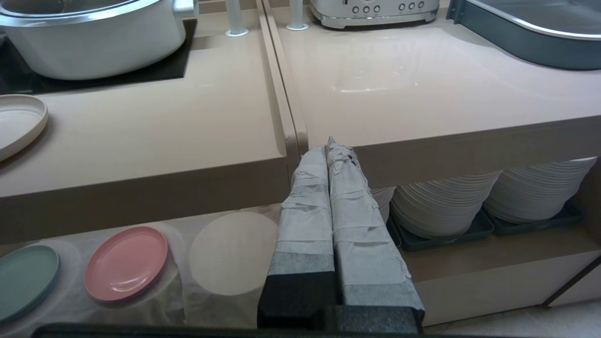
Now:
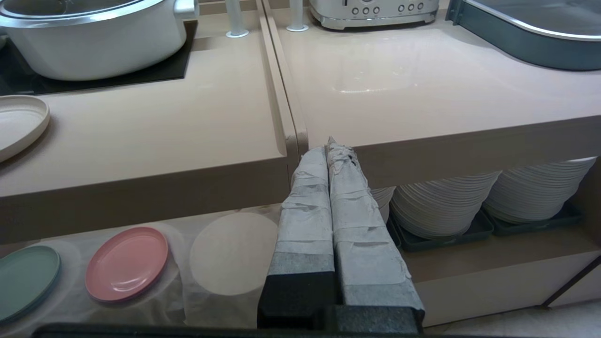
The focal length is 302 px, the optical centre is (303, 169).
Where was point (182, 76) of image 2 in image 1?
[181, 75]
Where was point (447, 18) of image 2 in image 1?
[448, 16]
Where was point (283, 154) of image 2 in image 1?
[283, 154]
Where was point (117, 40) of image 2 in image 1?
[115, 39]
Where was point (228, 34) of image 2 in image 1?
[228, 32]
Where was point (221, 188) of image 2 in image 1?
[221, 188]
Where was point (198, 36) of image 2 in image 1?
[197, 35]
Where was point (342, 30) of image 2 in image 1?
[343, 29]
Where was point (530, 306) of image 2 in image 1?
[530, 305]
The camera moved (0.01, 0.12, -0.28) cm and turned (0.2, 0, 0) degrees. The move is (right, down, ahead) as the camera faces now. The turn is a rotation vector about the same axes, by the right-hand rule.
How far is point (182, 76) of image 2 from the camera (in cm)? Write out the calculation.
In image 1: (181, 75)
Lens distortion: small
With the camera's turn undone = (181, 75) rotated by (-0.2, 0, 0) degrees = (181, 76)
Disparity in x = 181 − 182 = -1 px, too small to triangulate
Depth ≈ 56.2 cm
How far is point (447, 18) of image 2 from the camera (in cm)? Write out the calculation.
In image 1: (448, 16)
Lens distortion: small
With the camera's turn undone = (448, 16) rotated by (-0.2, 0, 0) degrees = (448, 17)
Disparity in x = 448 − 447 = 1 px, too small to triangulate
Depth ≈ 73.4 cm
